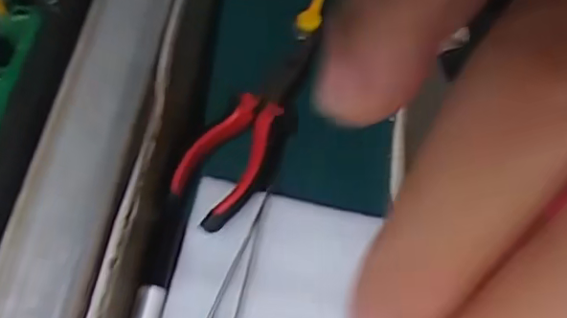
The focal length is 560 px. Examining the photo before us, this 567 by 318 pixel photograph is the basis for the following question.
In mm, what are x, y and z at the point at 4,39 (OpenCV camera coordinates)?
(-176, -75, 355)

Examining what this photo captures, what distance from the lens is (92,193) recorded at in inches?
11.47

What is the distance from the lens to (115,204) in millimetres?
296

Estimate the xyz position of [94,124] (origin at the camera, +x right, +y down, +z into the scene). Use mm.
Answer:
(-101, -19, 303)

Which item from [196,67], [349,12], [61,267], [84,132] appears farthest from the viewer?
[349,12]

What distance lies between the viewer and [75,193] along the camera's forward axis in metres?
0.288

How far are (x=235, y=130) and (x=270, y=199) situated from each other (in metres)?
0.051

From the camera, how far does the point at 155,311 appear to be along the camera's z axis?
30.3cm

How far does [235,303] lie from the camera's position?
1.017 ft

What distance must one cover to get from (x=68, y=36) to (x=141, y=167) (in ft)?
0.340

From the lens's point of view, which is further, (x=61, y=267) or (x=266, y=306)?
(x=266, y=306)

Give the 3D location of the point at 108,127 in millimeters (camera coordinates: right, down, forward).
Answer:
(-94, -17, 304)

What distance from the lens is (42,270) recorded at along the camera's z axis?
0.873 feet

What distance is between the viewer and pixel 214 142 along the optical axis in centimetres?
35.0

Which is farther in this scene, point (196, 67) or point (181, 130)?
point (196, 67)

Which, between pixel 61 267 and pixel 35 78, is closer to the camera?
pixel 61 267

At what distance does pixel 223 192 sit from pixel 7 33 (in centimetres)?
17.2

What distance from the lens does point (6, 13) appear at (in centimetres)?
36.5

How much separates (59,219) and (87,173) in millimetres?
28

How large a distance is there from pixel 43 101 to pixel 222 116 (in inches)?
4.16

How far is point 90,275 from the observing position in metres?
0.276

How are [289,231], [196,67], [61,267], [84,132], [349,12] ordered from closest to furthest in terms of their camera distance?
[61,267], [84,132], [289,231], [196,67], [349,12]

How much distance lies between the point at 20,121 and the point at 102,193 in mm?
72
